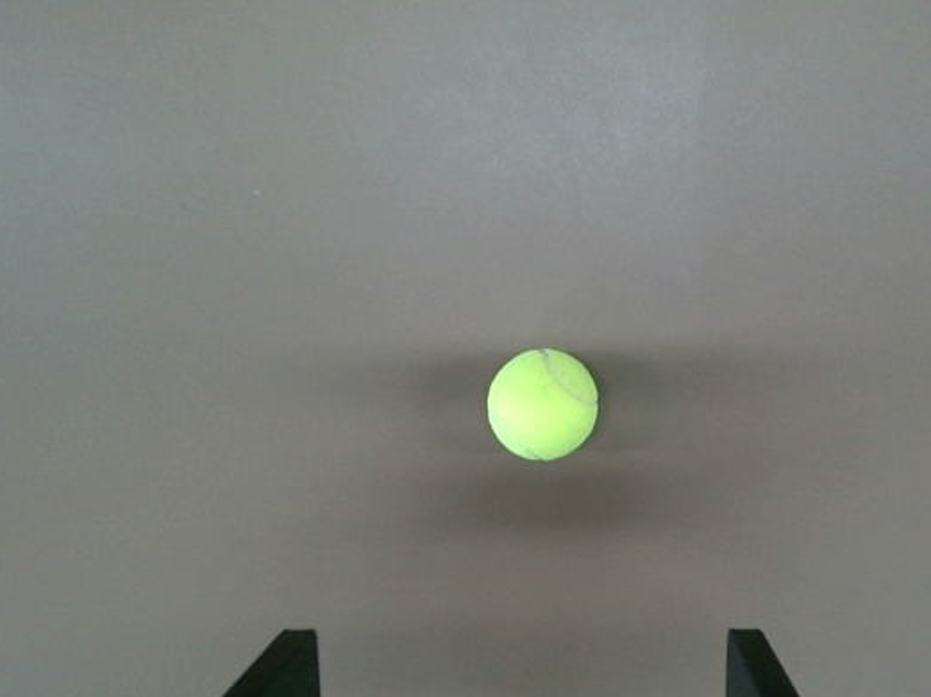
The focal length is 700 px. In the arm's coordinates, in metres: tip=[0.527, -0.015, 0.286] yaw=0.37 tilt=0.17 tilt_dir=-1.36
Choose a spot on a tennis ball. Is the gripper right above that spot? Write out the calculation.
Tennis ball: pixel (545, 394)
Where the gripper would land: (560, 381)
Gap right in the image ≈ -0.009 m
Gap up in the image ≈ -0.006 m
Image right, in the arm's axes = (cos(yaw), sin(yaw)) = (cos(0.37), sin(0.37)) = (0.932, 0.362)
Image up, in the arm's axes = (-sin(yaw), cos(yaw)) = (-0.362, 0.932)
Move = gap right × image right + gap up × image up = -0.009 × (0.932, 0.362) + (-0.006) × (-0.362, 0.932) = (-0.006, -0.009) m
New position = tip + move = (0.527, -0.015) + (-0.006, -0.009) = (0.521, -0.024) m
Distance to move = √((-0.006)² + (-0.009)²) = 0.011 m
Lined up (within 0.02 m)? 0.011 < 0.02, so yes
